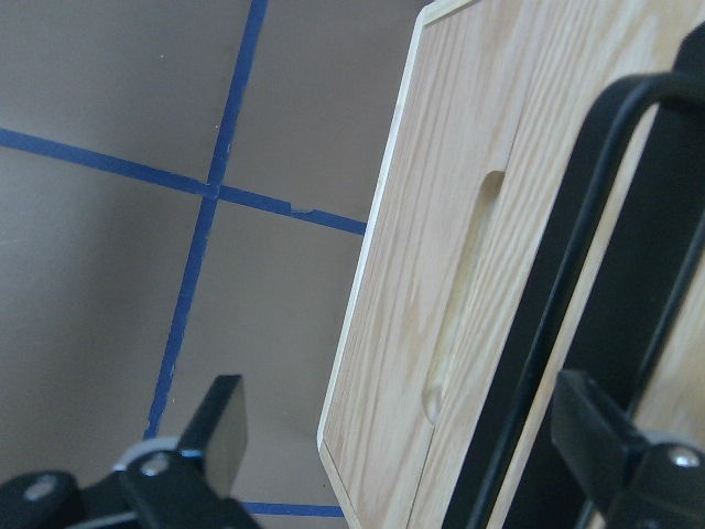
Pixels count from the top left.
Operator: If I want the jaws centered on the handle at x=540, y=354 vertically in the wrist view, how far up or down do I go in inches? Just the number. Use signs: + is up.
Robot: +0.8
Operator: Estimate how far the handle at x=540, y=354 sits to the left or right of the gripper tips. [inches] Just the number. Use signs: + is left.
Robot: -1.4
